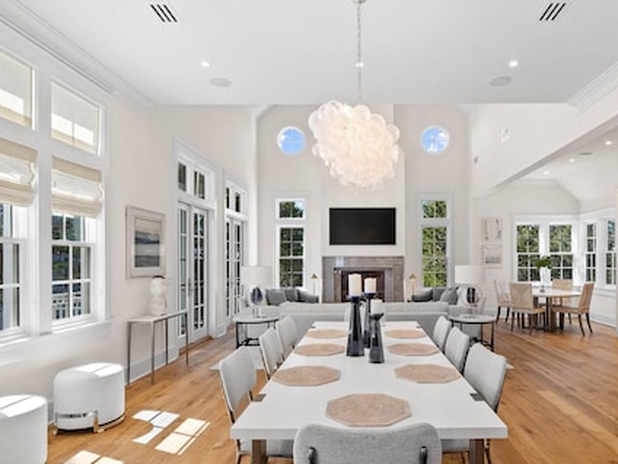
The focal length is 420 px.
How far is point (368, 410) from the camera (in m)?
1.604
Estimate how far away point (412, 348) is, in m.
2.639
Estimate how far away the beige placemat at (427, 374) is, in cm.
209.0
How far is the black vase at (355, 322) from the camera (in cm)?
256.1
